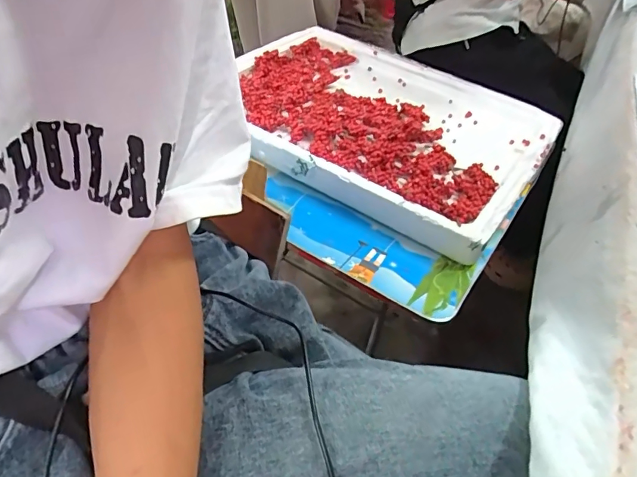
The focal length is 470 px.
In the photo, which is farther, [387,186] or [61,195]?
[387,186]

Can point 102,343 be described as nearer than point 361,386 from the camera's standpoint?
Yes

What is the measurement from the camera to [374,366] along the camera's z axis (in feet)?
1.242

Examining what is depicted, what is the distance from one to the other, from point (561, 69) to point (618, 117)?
62.6 cm

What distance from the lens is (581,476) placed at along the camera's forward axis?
258 millimetres

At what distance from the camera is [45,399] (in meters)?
0.314

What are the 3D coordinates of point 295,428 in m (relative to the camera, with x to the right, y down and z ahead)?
(-0.016, 0.131, 0.321)

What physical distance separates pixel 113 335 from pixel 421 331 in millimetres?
1005

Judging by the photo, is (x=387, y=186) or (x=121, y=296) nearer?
(x=121, y=296)

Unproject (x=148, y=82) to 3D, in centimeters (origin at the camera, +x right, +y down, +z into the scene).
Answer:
(-9.1, -8.3, 24.9)

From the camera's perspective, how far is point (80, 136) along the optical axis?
0.265 meters

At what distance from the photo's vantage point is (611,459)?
0.834ft

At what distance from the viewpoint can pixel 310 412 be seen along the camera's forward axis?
32.5 cm

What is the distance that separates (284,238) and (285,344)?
0.247 meters

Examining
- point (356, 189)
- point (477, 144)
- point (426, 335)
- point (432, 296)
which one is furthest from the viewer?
point (426, 335)

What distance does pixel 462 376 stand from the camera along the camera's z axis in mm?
367

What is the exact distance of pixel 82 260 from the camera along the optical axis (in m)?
0.301

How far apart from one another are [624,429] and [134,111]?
0.326 metres

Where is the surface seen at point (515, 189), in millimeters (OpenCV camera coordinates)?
(310, -78, 735)

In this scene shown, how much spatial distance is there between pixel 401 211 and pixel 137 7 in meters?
0.489

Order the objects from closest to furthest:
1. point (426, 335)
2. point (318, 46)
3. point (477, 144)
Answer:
point (477, 144), point (318, 46), point (426, 335)

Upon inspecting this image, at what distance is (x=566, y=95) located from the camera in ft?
3.384

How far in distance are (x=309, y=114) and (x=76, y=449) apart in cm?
67.7
